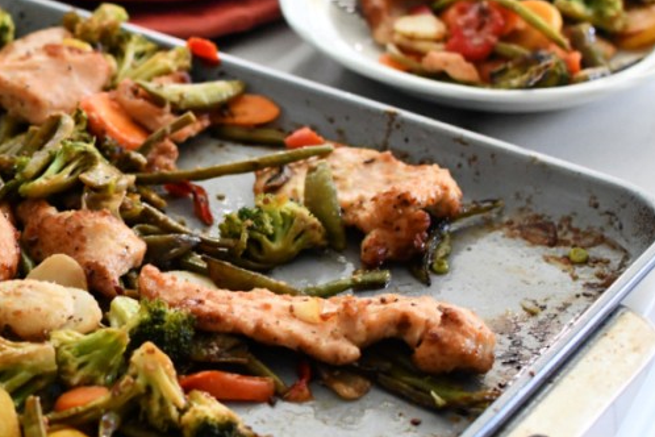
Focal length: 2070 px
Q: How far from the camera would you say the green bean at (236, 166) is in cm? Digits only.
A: 85.6
